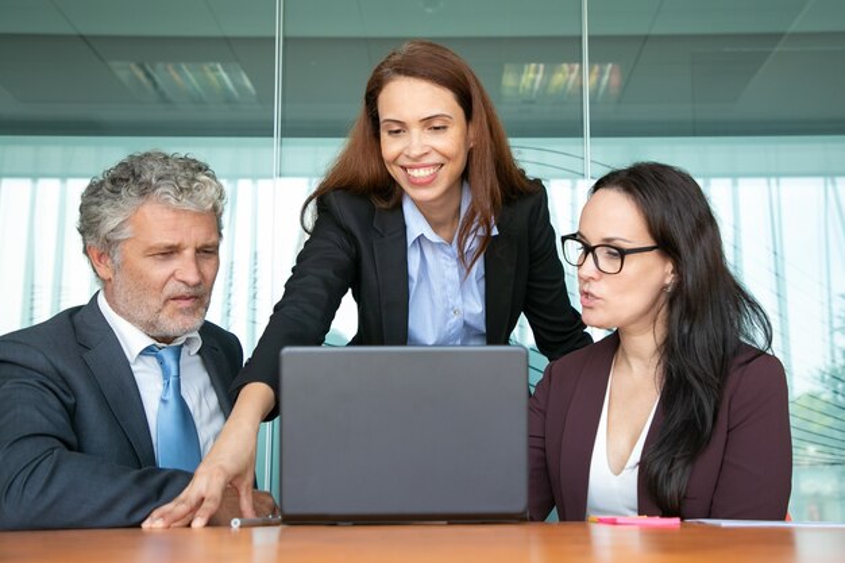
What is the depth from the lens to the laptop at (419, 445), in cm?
149.1
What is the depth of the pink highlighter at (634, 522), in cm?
160.2
